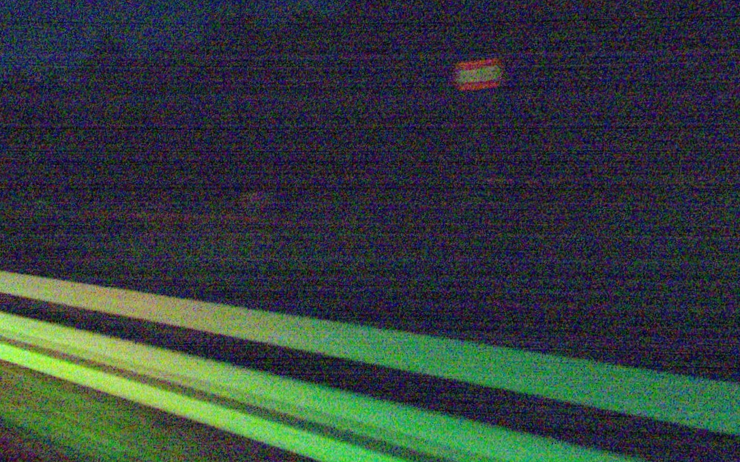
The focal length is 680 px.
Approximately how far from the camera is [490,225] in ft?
80.2

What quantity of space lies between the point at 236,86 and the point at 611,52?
19.2 m

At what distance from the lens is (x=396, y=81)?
32.7 meters

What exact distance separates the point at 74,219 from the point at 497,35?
2433cm

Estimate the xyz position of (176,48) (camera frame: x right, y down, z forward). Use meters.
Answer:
(-13.35, -12.29, 45.19)

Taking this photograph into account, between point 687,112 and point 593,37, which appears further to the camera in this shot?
point 593,37

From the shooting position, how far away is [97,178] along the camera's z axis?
42.3 meters

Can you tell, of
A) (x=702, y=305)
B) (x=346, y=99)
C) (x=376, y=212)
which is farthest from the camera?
(x=346, y=99)

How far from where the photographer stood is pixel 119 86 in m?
43.5

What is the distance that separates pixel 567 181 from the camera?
2633 centimetres

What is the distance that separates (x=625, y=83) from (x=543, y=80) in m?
3.55

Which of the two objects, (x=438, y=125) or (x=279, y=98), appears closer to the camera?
(x=438, y=125)

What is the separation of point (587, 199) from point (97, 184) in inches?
1195

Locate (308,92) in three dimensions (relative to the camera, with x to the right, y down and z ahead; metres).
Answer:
(-3.10, -6.77, 33.69)

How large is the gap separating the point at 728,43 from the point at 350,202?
15117 mm

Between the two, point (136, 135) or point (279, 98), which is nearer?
point (279, 98)

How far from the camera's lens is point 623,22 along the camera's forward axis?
1184 inches

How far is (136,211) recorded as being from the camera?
33.6 m

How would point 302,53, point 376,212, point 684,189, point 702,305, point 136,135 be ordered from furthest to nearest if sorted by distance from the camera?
point 136,135 > point 302,53 > point 376,212 > point 684,189 > point 702,305

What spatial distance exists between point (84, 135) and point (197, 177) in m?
13.9

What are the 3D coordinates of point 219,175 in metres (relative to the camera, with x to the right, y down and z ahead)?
(-8.47, -3.03, 37.62)

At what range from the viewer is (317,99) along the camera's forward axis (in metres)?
34.3

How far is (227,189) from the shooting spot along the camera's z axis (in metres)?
37.5
